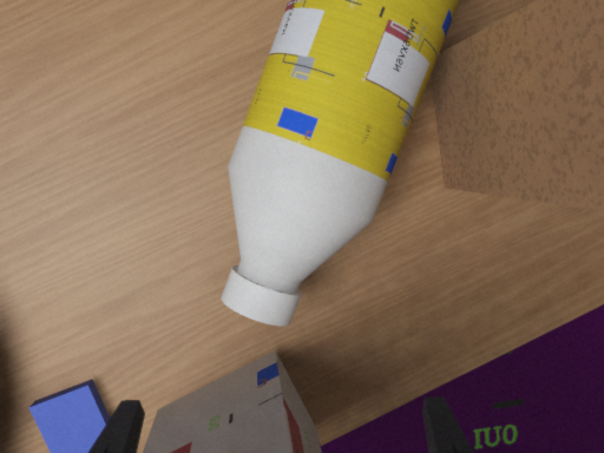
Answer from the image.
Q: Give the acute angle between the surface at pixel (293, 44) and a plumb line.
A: 39°
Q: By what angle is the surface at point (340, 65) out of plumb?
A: 79°
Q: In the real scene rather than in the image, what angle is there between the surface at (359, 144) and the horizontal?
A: 19°
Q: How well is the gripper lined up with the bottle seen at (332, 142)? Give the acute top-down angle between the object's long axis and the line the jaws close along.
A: 67°
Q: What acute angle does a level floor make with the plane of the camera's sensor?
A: 10°
